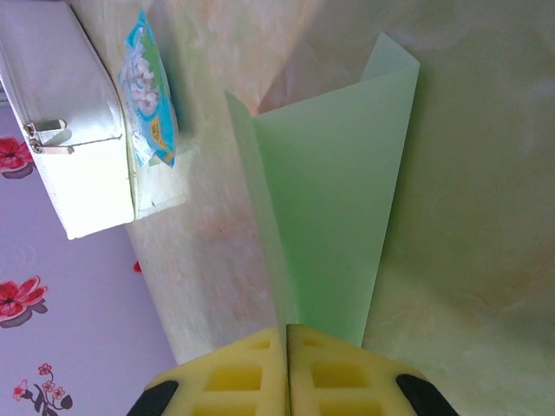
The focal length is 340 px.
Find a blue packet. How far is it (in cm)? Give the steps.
Location: (143, 80)
Edges: (131, 30), (159, 158)
Apparent span = √((159 − 131)² + (158 − 30)²) = 131 px
Actual span ≈ 8.4 cm
Distance = focal length × actual span / apparent span = 340 × 8.4 / 131 = 21.8 cm
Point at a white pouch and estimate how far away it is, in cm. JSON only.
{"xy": [58, 86], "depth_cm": 33.7}
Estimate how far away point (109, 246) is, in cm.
69.7
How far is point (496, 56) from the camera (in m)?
0.070
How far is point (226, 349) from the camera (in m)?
0.076
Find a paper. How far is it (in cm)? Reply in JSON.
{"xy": [321, 156], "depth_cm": 10.9}
